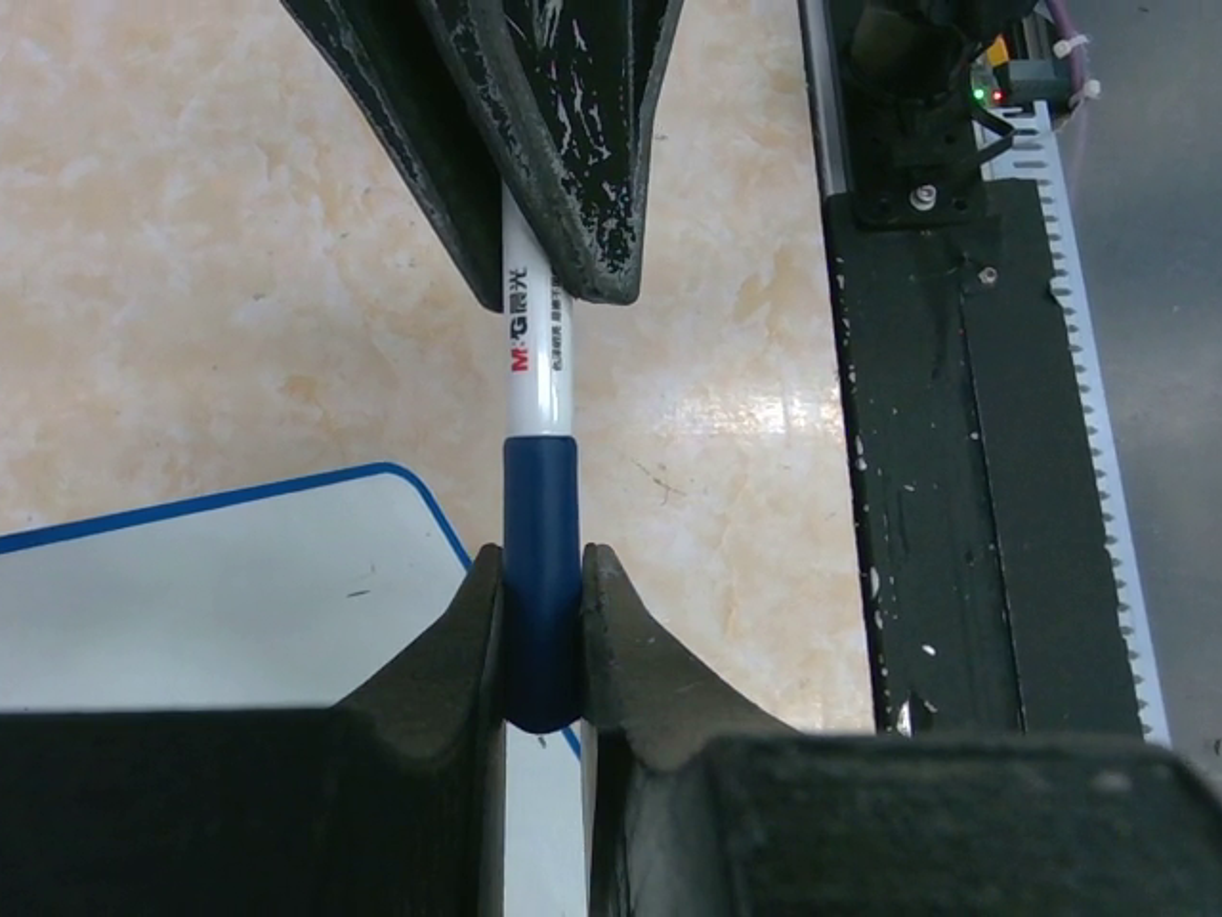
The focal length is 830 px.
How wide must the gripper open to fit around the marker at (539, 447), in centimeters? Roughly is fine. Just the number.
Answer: 1
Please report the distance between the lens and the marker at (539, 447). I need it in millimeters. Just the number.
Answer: 119
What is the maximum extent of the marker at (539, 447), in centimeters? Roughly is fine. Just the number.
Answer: 7
